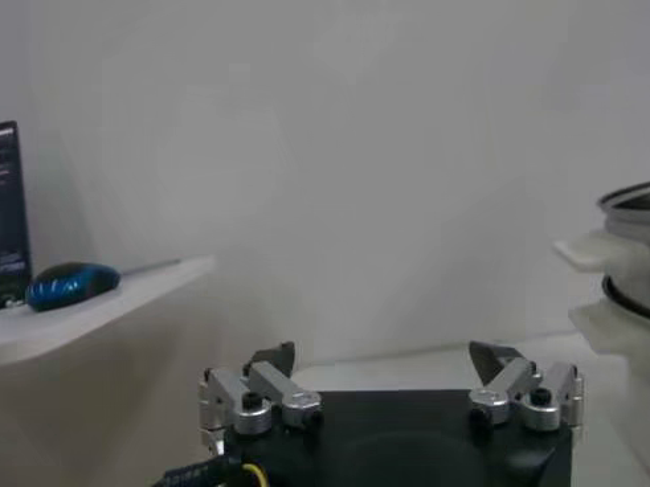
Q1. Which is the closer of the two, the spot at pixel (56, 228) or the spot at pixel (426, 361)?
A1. the spot at pixel (426, 361)

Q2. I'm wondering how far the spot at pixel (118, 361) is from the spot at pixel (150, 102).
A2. approx. 468 millimeters

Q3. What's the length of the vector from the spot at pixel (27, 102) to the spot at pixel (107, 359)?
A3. approx. 479 millimeters

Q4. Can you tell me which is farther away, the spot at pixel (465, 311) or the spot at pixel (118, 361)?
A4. the spot at pixel (118, 361)

